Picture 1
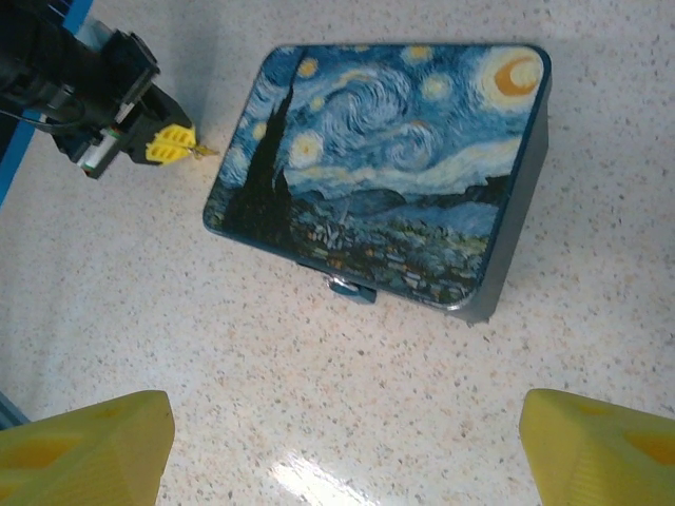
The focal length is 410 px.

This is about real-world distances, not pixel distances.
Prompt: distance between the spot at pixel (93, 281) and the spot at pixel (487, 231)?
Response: Roughly 39.3 centimetres.

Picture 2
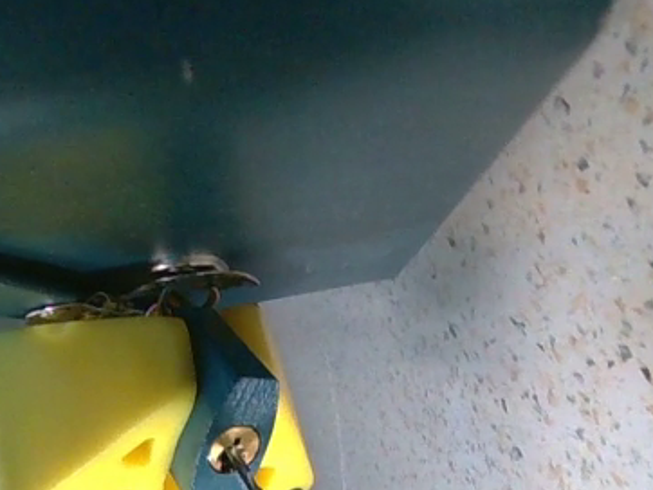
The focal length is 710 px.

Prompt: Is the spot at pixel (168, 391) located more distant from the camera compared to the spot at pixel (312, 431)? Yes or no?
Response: No.

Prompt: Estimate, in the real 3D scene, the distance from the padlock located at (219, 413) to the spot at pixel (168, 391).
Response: Roughly 0.9 centimetres.

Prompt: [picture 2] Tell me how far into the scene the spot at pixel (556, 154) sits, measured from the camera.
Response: Roughly 12.6 centimetres.

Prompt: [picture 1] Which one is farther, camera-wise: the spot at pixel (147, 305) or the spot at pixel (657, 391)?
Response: The spot at pixel (147, 305).

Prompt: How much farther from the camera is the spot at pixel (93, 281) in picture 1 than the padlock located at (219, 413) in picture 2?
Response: 31.5 centimetres.

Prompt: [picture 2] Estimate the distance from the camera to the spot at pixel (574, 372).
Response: Roughly 13.3 centimetres.

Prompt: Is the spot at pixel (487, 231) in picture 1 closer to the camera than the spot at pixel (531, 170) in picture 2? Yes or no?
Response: No.

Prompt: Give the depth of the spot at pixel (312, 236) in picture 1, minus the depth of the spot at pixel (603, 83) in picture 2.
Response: 10.6 centimetres.

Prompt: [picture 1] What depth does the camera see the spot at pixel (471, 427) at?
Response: Roughly 22.7 centimetres.

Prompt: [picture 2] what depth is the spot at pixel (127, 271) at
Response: Roughly 10.6 centimetres.

